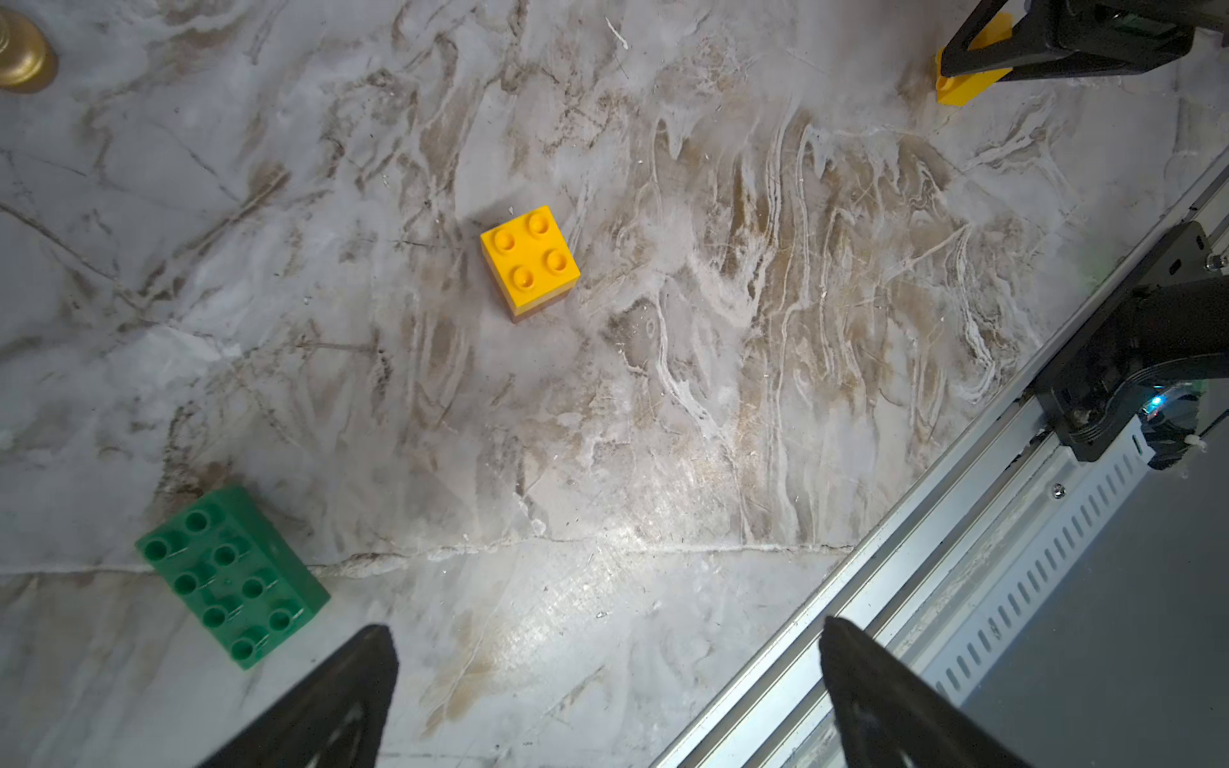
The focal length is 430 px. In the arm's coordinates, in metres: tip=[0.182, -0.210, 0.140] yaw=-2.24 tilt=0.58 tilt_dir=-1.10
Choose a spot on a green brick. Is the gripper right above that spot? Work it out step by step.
Green brick: pixel (233, 576)
Where the gripper would land: (541, 518)
Gap right in the picture ~ -0.125 m
Gap up in the picture ~ -0.011 m
Picture right, in the arm's axes = (cos(yaw), sin(yaw)) = (cos(-2.24), sin(-2.24)) = (-0.620, -0.784)
Picture up, in the arm's axes = (-sin(yaw), cos(yaw)) = (0.784, -0.620)
Move = gap right * picture right + gap up * picture up = -0.125 * (-0.620, -0.784) + (-0.011) * (0.784, -0.620) = (0.069, 0.105) m
New position = tip + move = (0.182, -0.210) + (0.069, 0.105) = (0.251, -0.105) m
Length of the move = sqrt(0.069**2 + 0.105**2) = 0.126 m
Lined up (within 0.02 m)? 0.126 >= 0.02, so no
